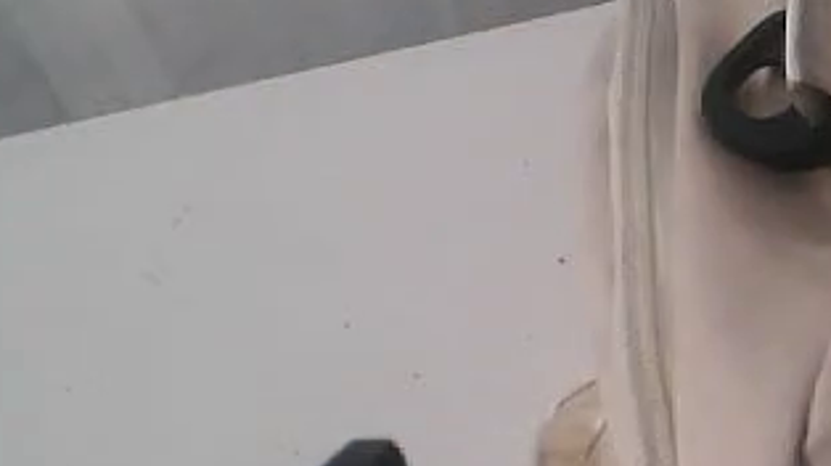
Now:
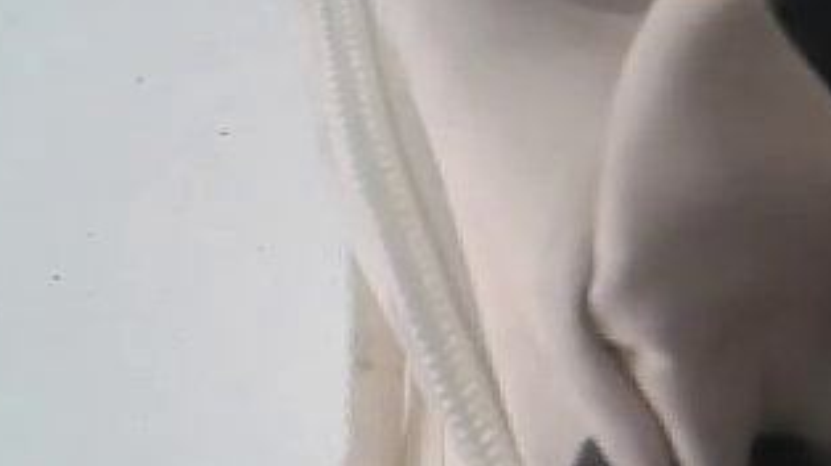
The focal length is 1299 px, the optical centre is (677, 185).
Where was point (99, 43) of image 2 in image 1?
[310, 280]
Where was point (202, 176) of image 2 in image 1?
[390, 400]
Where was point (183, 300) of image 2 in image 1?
out of view
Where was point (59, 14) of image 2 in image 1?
[278, 253]
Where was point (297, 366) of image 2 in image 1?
out of view
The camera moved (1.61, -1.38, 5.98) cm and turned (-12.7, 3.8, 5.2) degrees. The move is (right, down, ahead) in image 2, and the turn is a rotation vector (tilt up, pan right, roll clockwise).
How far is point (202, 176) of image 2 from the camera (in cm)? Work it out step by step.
Same point in image 1: (390, 400)
Lens distortion: small
With the camera's turn undone = (390, 400) rotated by (12.7, -3.8, -5.2) degrees = (311, 141)
Shift in x = 311 - 202 = 109 px
Pixels from centre = 311 - 677 = -366 px
Depth = (focal length * move right - pixels from centre * move ahead) / shift = (1299 * 1.61 - (-366) * 5.98) / 109 = (2091.39 - (-2188.68)) / 109 = 4280.07 / 109 = 39.3 cm
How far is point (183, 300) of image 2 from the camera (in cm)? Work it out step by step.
Same point in image 1: out of view, so can't triangulate
Depth by eye ≈ 36.7 cm
